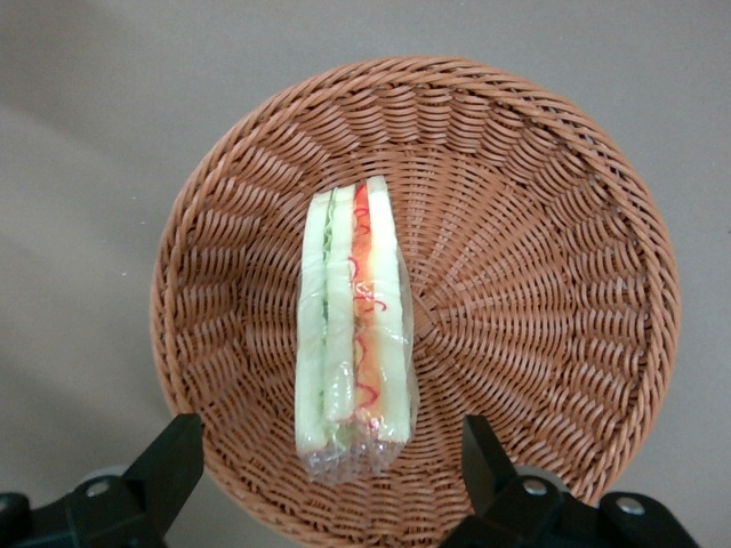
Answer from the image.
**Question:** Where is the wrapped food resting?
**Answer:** In the round woven basket

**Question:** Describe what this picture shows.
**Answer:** A sandwich in clear wrapping lies in a round brown wicker basket on a plain grey surface, with two black gripper fingers at the bottom of the view.

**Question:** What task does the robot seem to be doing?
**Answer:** It seems to be picking up a wrapped sandwich from a basket or placing it there.

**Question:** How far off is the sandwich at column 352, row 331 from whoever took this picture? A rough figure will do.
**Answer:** approx. 19 cm

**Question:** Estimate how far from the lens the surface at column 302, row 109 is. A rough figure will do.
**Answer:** approx. 23 cm

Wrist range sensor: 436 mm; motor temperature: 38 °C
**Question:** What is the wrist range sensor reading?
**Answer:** 436 mm

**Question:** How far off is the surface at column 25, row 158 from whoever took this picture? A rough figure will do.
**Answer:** approx. 29 cm

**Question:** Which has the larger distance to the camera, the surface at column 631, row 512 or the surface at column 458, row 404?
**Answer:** the surface at column 458, row 404

